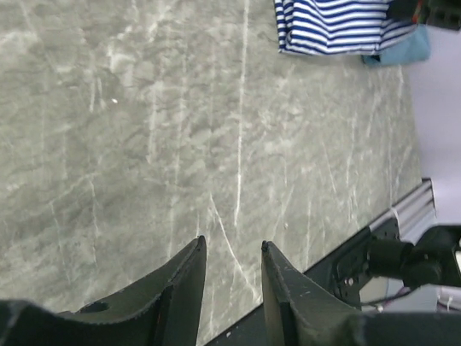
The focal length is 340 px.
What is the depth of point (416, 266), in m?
0.457
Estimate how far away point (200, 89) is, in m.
0.340
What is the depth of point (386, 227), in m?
0.587
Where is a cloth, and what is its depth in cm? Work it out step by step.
Location: (317, 27)
Opposite edges: (277, 27), (416, 27)
Size in pixels = 416 - 277 = 139 px
True size ≈ 18.4 cm
Distance = focal length × true size / size in pixels = 340 × 18.4 / 139 = 45.0 cm
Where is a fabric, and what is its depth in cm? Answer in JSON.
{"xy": [413, 50], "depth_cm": 59.3}
